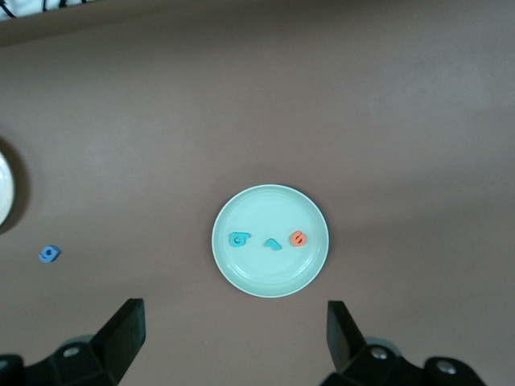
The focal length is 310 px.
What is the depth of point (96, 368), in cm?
10.0
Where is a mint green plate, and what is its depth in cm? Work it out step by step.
Location: (267, 212)
Endpoints: (212, 241), (328, 241)
Apparent size = 328 − 212 = 116 px
Actual size ≈ 20.0 cm
Depth = focal length × actual size ÷ apparent size = 310 × 20.0 ÷ 116 = 53.4 cm
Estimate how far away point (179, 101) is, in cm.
53.3
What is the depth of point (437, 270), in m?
0.56
